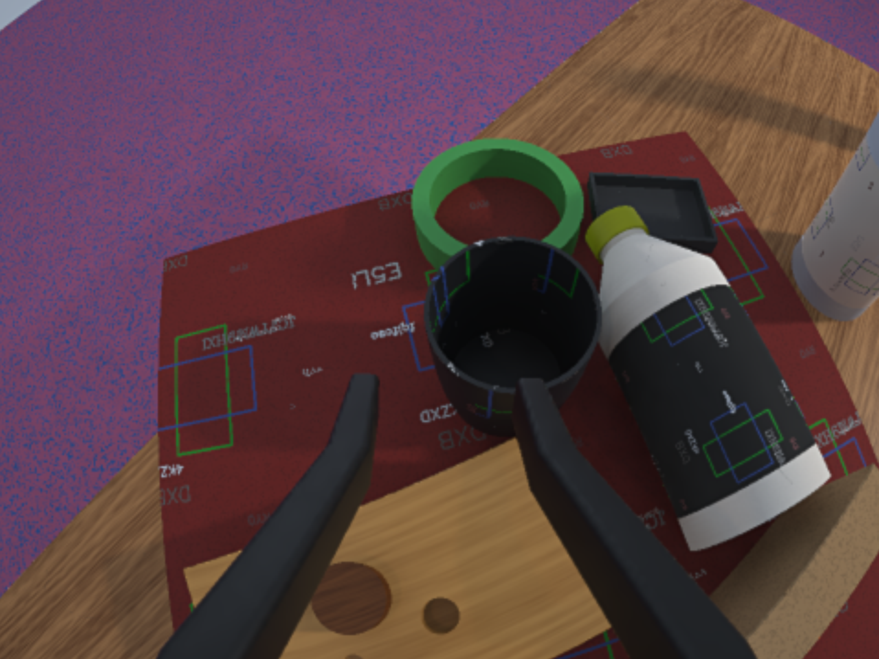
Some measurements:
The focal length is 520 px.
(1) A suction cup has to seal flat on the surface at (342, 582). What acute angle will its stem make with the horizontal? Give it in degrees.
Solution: about 90 deg
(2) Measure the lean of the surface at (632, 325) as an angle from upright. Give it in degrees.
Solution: about 35 deg
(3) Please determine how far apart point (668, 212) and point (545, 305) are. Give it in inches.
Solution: about 5 inches
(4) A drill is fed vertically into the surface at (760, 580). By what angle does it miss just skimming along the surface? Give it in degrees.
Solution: about 0 deg
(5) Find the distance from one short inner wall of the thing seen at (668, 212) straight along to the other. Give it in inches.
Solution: about 3 inches
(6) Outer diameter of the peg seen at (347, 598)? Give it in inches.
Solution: about 1 inch
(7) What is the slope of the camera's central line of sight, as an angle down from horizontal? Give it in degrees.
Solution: about 62 deg
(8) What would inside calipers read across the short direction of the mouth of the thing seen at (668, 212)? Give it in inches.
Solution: about 2 inches
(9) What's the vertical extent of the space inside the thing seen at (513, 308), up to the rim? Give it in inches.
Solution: about 3 inches
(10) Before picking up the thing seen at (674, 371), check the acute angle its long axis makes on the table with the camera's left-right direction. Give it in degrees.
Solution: about 72 deg
